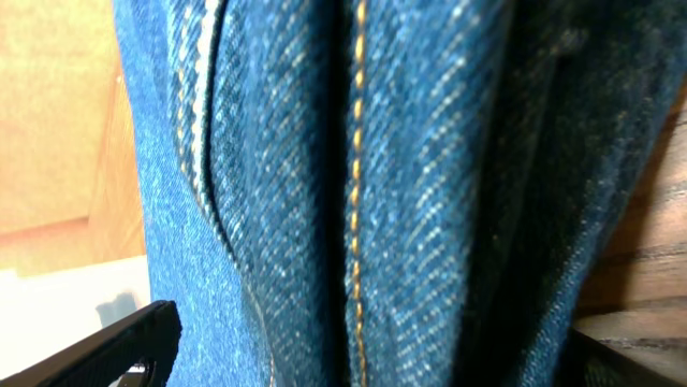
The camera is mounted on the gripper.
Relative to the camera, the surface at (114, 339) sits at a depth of 2.7 in.
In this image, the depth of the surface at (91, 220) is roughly 29.8 in.
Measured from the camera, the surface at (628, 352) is 3.0 in away.
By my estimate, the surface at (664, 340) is 2.8 in from the camera.
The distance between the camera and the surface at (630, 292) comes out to 2.9 in.
